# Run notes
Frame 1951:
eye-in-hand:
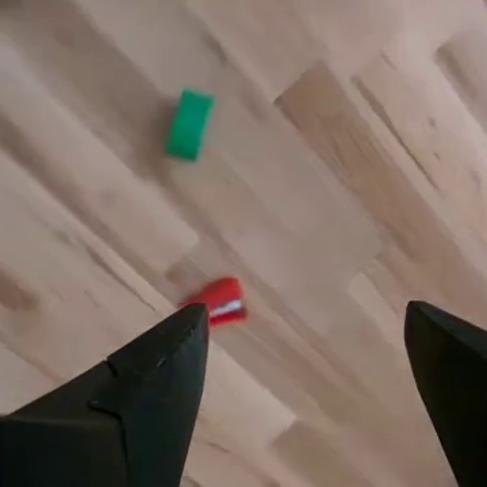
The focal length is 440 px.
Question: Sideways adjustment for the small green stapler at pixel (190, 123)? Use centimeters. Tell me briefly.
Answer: Roughly 5.6 cm left.

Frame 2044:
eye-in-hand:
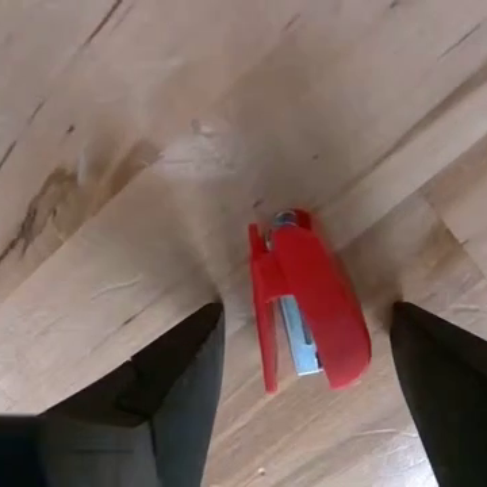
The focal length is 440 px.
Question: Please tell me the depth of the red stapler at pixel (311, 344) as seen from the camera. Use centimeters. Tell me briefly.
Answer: Around 10.2 cm.

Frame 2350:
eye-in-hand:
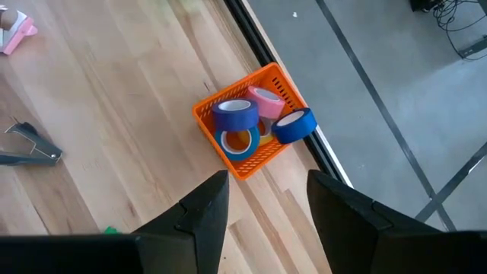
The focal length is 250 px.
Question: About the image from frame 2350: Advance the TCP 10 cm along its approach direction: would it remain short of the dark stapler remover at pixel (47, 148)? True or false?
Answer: true

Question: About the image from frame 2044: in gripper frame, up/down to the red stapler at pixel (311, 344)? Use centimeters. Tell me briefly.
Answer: Go 0.2 cm down.

